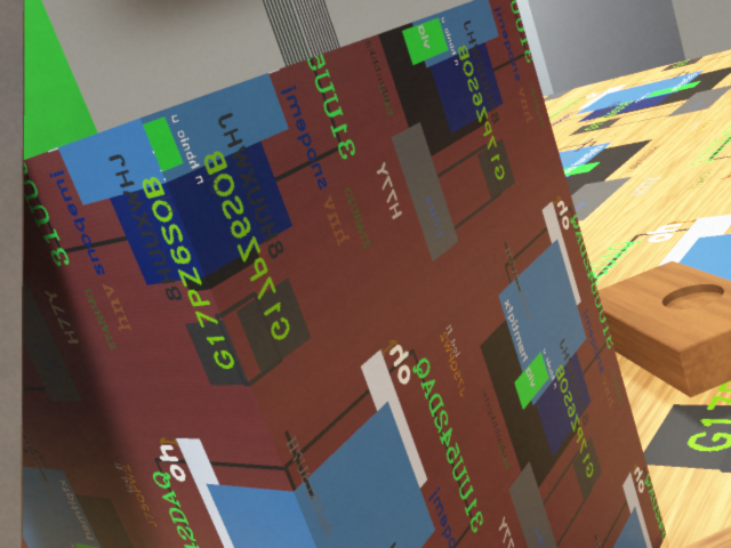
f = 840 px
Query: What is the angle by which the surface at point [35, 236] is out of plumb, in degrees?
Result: 0
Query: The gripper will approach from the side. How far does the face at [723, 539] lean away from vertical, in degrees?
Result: 90
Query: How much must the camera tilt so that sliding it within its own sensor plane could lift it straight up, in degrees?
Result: 15
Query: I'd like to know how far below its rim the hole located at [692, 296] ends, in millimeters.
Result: 3
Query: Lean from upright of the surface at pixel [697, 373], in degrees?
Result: 0
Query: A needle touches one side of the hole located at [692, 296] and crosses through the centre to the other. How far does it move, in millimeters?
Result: 21
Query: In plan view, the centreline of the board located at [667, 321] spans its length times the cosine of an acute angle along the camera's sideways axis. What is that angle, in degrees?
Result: 79
